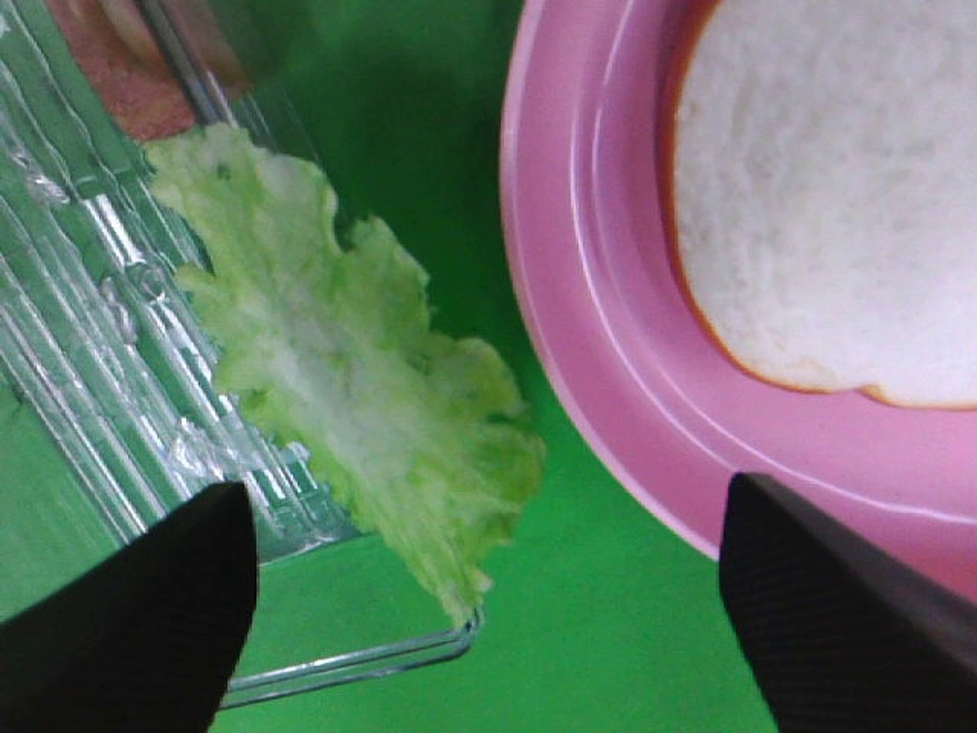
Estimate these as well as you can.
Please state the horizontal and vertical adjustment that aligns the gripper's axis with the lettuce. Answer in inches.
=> Left: 0.6 inches, then up: 0.2 inches.
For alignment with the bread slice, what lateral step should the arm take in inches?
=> Right: 2.6 inches.
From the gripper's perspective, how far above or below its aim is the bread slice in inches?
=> Up: 2.0 inches.
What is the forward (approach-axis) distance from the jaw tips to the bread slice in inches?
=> Approximately 1.8 inches.
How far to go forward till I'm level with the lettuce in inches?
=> Approximately 1.1 inches.
